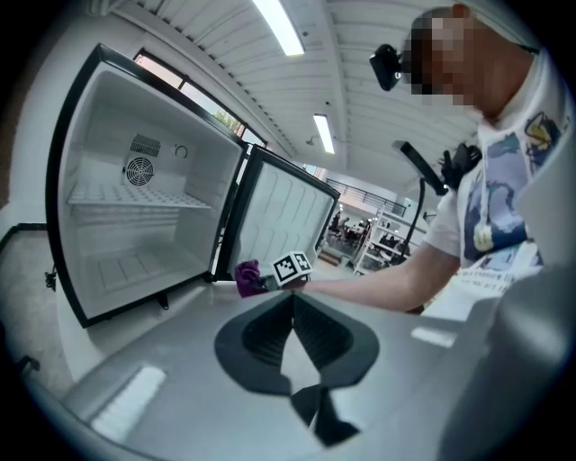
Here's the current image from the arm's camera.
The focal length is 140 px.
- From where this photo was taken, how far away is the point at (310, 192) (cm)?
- 47.1 centimetres
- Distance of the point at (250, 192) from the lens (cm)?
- 36.2 centimetres
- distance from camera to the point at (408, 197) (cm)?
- 300.0 centimetres
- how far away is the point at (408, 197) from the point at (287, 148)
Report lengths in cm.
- 368.8 centimetres
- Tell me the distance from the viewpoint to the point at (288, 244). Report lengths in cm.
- 49.8 centimetres
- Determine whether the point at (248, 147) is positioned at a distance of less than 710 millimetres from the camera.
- Yep
